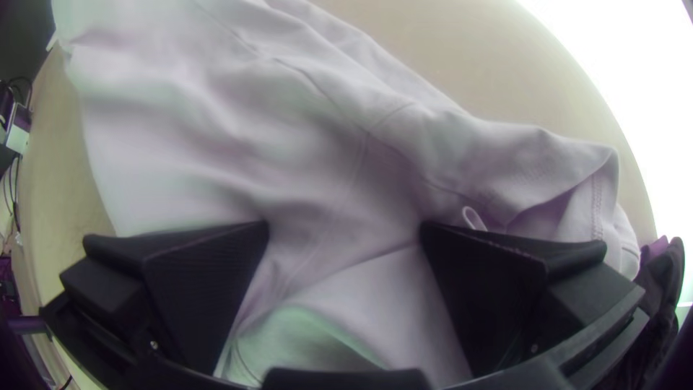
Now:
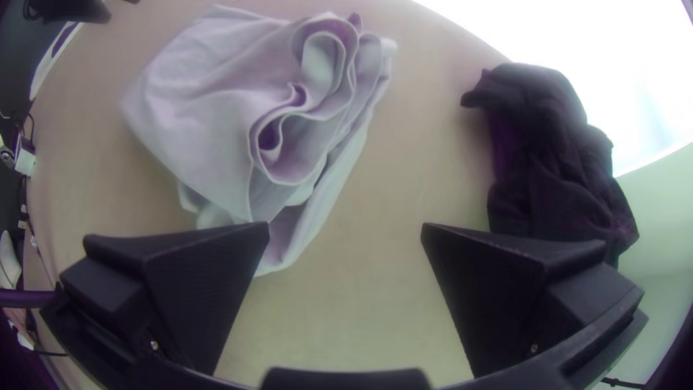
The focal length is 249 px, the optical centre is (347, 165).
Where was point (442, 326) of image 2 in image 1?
out of view
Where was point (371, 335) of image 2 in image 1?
out of view
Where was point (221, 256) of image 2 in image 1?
on the gripper
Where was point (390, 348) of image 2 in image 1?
out of view
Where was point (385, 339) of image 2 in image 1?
out of view
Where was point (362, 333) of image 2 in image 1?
out of view
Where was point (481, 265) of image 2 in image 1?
on the gripper
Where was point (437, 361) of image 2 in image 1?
out of view
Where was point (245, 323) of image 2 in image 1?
out of view
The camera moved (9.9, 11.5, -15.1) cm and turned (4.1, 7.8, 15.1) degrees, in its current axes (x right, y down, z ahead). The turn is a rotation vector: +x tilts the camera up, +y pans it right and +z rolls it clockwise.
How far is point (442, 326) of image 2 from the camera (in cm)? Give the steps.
In image 1: out of view, so can't triangulate
Depth: about 19.5 cm
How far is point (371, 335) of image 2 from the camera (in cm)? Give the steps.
In image 1: out of view, so can't triangulate
Depth: about 19.0 cm
